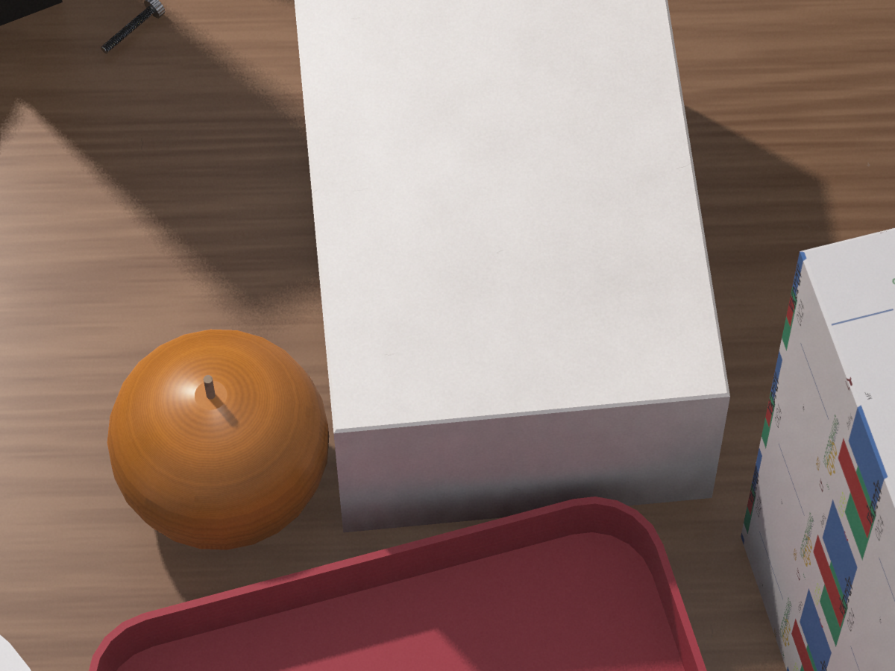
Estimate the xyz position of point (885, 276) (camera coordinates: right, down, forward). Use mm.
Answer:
(103, -14, 705)

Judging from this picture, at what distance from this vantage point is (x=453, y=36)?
86.0 cm

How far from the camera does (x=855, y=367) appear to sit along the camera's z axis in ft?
2.28

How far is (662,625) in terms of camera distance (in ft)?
2.79

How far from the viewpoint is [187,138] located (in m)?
0.93

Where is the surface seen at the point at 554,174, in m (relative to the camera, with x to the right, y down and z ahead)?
(0.030, -0.045, 0.839)

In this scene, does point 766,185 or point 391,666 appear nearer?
point 391,666

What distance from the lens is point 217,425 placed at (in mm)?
820

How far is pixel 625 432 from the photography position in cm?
82.3

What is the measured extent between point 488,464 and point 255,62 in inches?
6.96

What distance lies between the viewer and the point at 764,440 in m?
0.80

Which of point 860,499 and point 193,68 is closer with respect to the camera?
point 860,499

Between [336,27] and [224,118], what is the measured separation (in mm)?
80

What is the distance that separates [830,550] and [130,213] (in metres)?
0.27

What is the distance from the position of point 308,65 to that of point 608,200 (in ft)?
0.31

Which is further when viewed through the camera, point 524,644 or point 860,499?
point 524,644

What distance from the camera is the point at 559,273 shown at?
2.707ft
